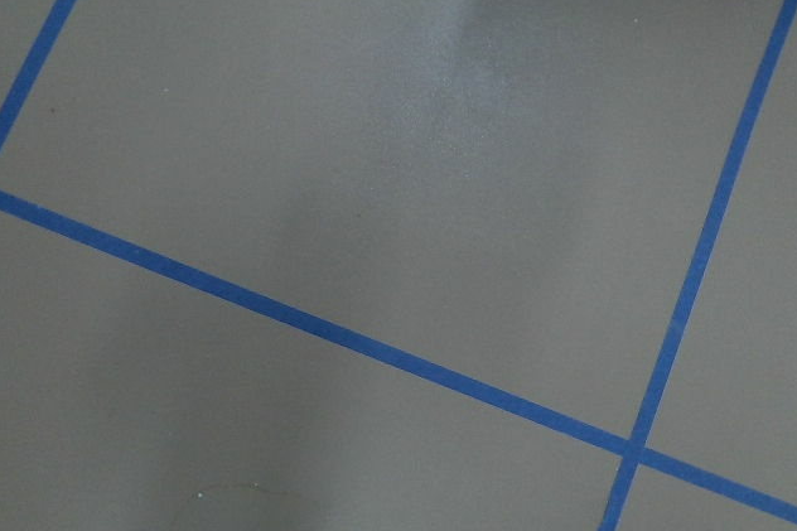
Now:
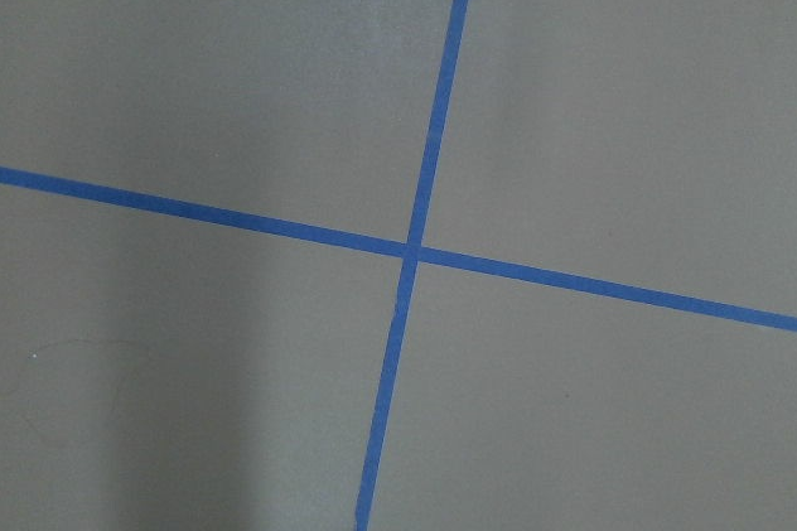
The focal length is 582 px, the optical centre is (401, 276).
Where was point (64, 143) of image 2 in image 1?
[289, 264]
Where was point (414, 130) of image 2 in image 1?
[657, 317]
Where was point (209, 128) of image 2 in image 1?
[443, 276]
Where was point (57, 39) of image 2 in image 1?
[306, 156]
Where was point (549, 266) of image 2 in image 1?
[779, 495]
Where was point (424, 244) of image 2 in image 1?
[648, 445]
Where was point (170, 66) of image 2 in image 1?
[416, 204]
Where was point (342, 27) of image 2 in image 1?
[599, 196]
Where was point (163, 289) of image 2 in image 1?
[356, 444]
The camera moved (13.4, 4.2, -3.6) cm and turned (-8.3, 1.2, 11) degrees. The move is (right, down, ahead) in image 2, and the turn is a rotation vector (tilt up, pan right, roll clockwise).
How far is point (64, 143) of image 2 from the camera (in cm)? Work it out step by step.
Same point in image 1: (289, 264)
Lens distortion: small
With the camera's turn undone = (289, 264) rotated by (8.3, -1.2, -11) degrees = (267, 202)
Parallax in x = 267 - 64 = 203 px
Pixels from centre = 267 - 401 = -134 px
Depth = (focal length * move right - pixels from centre * move ahead) / parallax = (582 * 13.4 - (-134) * (-3.6)) / 203 = (7798.8 - 482.4) / 203 = 7316.4 / 203 = 36.0 cm
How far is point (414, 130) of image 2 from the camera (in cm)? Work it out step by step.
Same point in image 1: (657, 317)
Lens distortion: small
With the camera's turn undone = (657, 317) rotated by (8.3, -1.2, -11) degrees = (639, 185)
Parallax in x = 639 - 414 = 225 px
Pixels from centre = 639 - 401 = 238 px
Depth = (focal length * move right - pixels from centre * move ahead) / parallax = (582 * 13.4 - 238 * (-3.6)) / 225 = (7798.8 - (-856.8)) / 225 = 8655.6 / 225 = 38.5 cm
